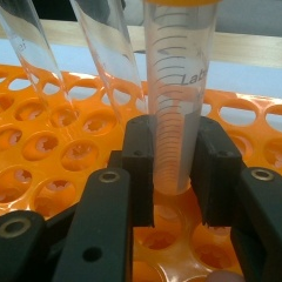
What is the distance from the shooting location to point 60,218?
0.225 feet

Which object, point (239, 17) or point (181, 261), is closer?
point (181, 261)

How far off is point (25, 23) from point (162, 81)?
0.076 meters

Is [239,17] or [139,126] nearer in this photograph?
[139,126]

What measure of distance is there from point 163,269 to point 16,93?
13.5 centimetres

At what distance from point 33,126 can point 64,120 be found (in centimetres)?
1.6

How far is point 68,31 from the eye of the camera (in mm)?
372

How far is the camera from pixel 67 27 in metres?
0.381

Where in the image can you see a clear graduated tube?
(180,100)

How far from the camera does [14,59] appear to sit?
0.291m

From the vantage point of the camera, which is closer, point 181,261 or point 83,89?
point 181,261

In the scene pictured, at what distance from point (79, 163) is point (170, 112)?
6.6 centimetres

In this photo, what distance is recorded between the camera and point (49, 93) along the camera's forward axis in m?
0.134

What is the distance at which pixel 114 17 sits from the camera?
8.4 centimetres

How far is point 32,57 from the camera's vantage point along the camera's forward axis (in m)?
0.116

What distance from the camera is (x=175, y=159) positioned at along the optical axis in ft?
0.278

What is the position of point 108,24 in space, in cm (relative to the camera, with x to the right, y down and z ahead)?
(-1.1, -3.9, 8.4)

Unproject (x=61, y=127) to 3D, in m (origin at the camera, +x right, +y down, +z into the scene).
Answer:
(-0.041, -0.007, 0.136)
